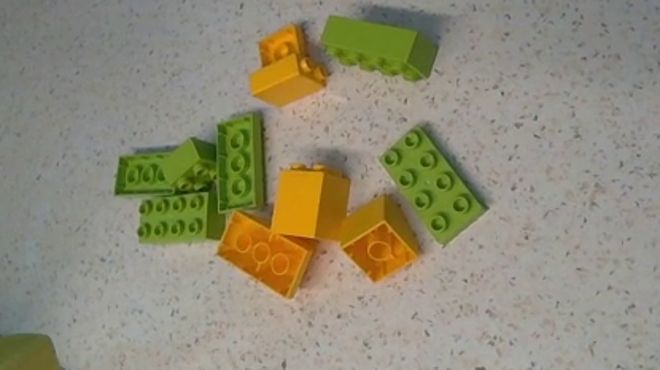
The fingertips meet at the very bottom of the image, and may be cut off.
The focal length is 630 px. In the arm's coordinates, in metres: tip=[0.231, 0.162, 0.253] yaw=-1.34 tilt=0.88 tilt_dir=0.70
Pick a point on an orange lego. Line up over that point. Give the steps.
Orange lego: at (377, 237)
Spot straight below the gripper: (611, 334)
Gap right in the picture ≈ -0.113 m
Gap up in the picture ≈ 0.052 m
Picture right, in the arm's axes = (cos(yaw), sin(yaw)) = (cos(-1.34), sin(-1.34)) = (0.229, -0.973)
Picture up, in the arm's axes = (-sin(yaw), cos(yaw)) = (0.973, 0.229)
Move = gap right × picture right + gap up × picture up = -0.113 × (0.229, -0.973) + 0.052 × (0.973, 0.229) = (0.025, 0.122) m
New position = tip + move = (0.231, 0.162) + (0.025, 0.122) = (0.256, 0.284) m
Length of the move = √(0.025² + 0.122²) = 0.125 m
Lined up already (within 0.02 m)? 0.125 ≥ 0.02, so no
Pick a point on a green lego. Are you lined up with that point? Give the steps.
Green lego: at (430, 183)
Spot straight below the gripper: (611, 334)
Gap right in the picture ≈ -0.085 m
Gap up in the picture ≈ 0.082 m
Picture right, in the arm's axes = (cos(yaw), sin(yaw)) = (cos(-1.34), sin(-1.34)) = (0.229, -0.973)
Picture up, in the arm's axes = (-sin(yaw), cos(yaw)) = (0.973, 0.229)
Move = gap right × picture right + gap up × picture up = -0.085 × (0.229, -0.973) + 0.082 × (0.973, 0.229) = (0.060, 0.101) m
New position = tip + move = (0.231, 0.162) + (0.060, 0.101) = (0.291, 0.263) m
Length of the move = √(0.060² + 0.101²) = 0.117 m
Lined up (within 0.02 m)? 0.117 ≥ 0.02, so no
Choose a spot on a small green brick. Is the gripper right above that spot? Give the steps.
Small green brick: at (239, 135)
Spot straight below the gripper: (611, 334)
Gap right in the picture ≈ -0.223 m
Gap up in the picture ≈ 0.130 m
Picture right, in the arm's axes = (cos(yaw), sin(yaw)) = (cos(-1.34), sin(-1.34)) = (0.229, -0.973)
Picture up, in the arm's axes = (-sin(yaw), cos(yaw)) = (0.973, 0.229)
Move = gap right × picture right + gap up × picture up = -0.223 × (0.229, -0.973) + 0.130 × (0.973, 0.229) = (0.075, 0.247) m
New position = tip + move = (0.231, 0.162) + (0.075, 0.247) = (0.306, 0.409) m
Length of the move = √(0.075² + 0.247²) = 0.258 m
Lined up (within 0.02 m)? 0.258 ≥ 0.02, so no
